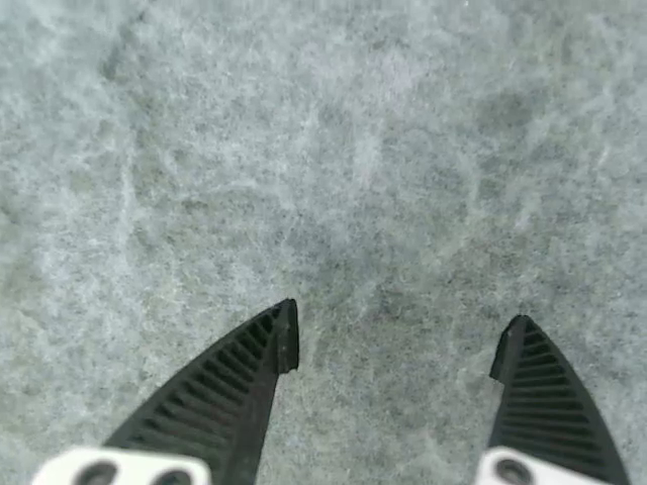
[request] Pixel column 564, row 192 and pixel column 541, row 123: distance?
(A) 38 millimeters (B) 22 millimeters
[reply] (B)
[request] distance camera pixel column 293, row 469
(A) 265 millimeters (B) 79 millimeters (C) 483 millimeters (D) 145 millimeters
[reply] (D)
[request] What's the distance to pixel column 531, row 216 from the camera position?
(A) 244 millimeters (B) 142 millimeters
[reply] (B)
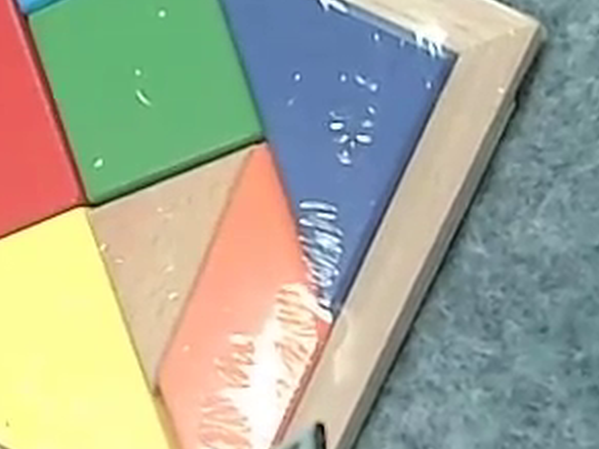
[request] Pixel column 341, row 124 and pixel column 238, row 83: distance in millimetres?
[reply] 18 millimeters
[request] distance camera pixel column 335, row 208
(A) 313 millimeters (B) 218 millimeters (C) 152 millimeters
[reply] (C)
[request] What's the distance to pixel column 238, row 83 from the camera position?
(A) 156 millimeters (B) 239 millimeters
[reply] (A)
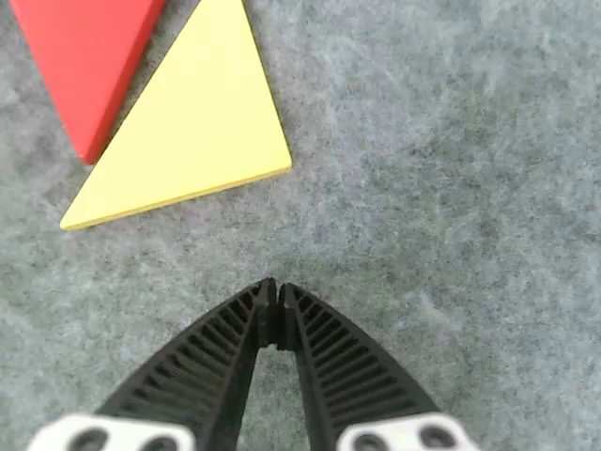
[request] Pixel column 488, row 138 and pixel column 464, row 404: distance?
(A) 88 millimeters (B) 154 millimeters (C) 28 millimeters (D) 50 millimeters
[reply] (A)
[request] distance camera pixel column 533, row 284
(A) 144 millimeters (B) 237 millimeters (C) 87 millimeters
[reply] (A)
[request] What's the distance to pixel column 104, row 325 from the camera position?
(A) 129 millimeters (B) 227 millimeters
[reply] (A)
